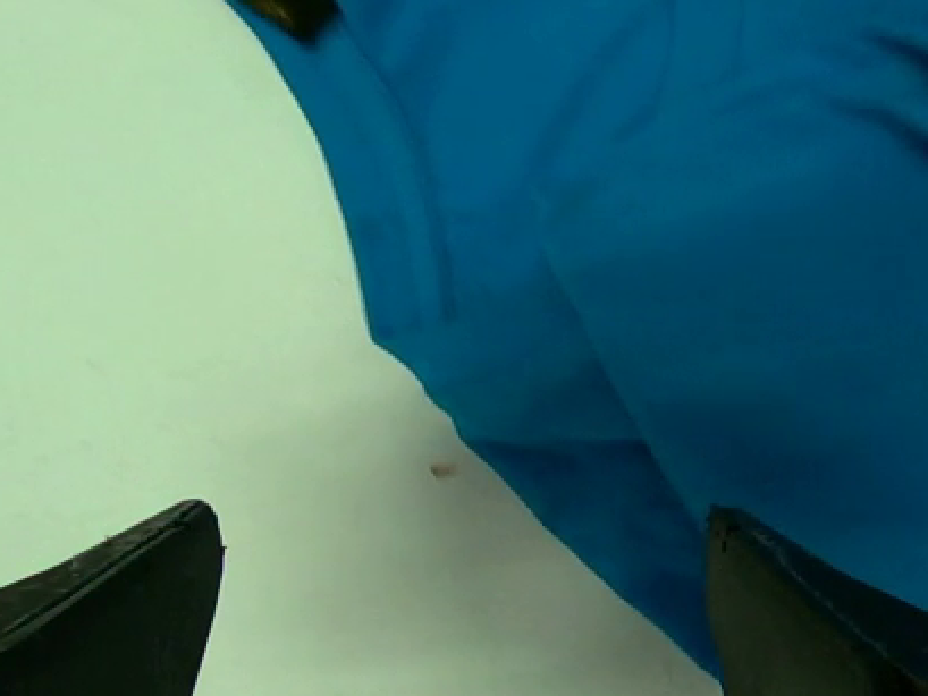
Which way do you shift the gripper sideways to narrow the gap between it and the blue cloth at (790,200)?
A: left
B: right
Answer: B: right
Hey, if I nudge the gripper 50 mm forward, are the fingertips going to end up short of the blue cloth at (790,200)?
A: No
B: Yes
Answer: B: Yes
